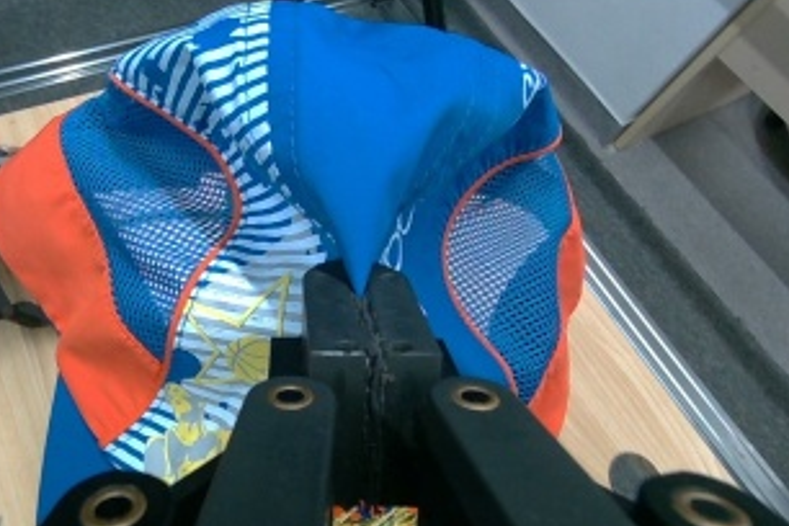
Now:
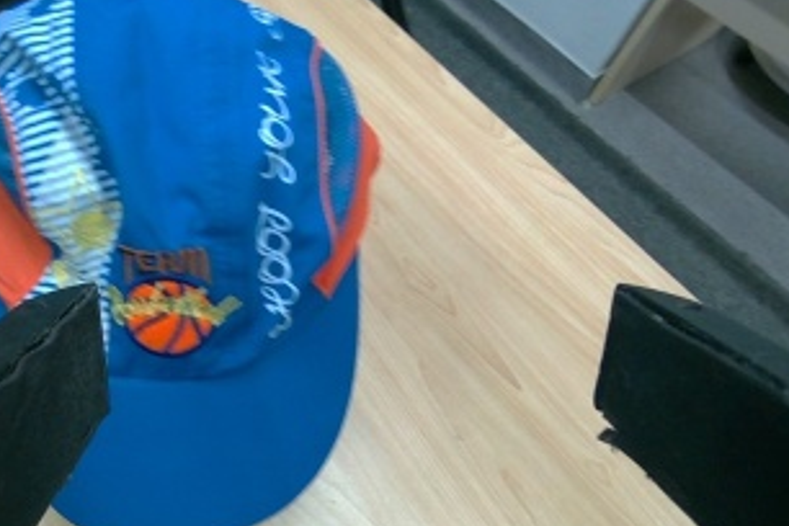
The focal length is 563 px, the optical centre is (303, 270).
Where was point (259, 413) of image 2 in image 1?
hidden
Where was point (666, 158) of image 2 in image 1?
[680, 213]
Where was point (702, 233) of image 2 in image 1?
[702, 293]
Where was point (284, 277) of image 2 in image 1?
hidden
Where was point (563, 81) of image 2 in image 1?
[592, 122]
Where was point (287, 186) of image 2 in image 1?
hidden
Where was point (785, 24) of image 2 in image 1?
out of view
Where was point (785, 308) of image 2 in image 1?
[769, 378]
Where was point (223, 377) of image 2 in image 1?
hidden
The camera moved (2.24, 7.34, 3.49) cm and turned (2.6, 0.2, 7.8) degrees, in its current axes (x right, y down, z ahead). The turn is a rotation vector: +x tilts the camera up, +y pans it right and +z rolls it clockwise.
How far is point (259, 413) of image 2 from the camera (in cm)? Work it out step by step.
In image 1: hidden, so can't triangulate
Depth ≈ 22.5 cm
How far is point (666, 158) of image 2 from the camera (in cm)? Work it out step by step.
In image 1: (680, 213)
Lens distortion: small
With the camera's turn undone = (680, 213) rotated by (-2.6, -0.2, -7.8) degrees = (666, 189)
Parallax in y = 189 - 158 = 31 px
Pixels from centre = 189 - 270 = -81 px
Depth = (focal length * move down - pixels from centre * move ahead) / parallax = (563 * 7.34 - (-81) * 3.49) / 31 = (4132.42 - (-282.69)) / 31 = 4415.11 / 31 = 142.4 cm
